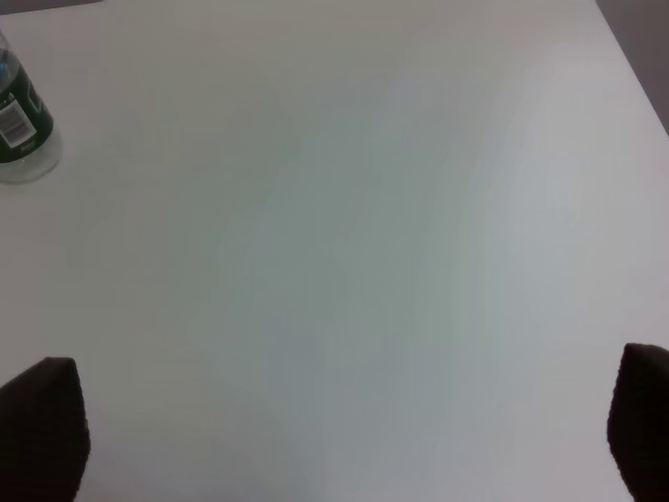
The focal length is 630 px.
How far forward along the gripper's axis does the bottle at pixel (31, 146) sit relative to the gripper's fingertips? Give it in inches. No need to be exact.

I'd say 14 in.

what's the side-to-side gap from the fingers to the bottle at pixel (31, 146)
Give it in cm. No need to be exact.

Close to 22 cm to the left.

